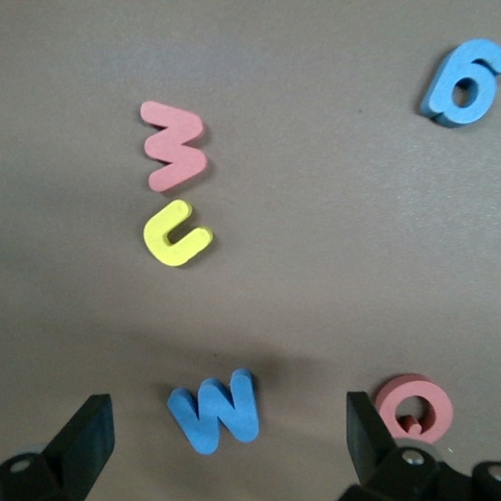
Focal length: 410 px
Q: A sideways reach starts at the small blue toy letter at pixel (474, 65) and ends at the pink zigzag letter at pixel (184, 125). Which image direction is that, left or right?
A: left
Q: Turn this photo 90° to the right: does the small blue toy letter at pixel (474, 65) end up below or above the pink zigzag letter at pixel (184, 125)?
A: below
